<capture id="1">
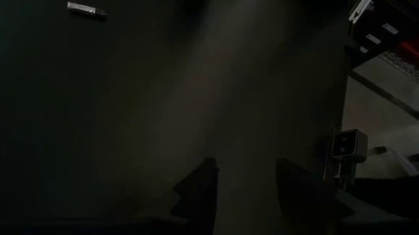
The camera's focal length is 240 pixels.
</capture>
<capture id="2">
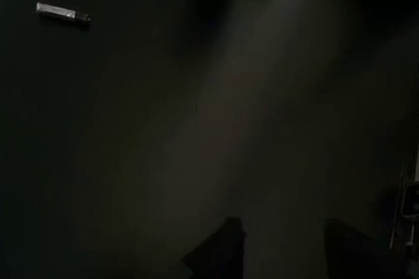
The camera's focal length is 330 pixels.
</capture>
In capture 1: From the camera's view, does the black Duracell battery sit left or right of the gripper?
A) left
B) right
A
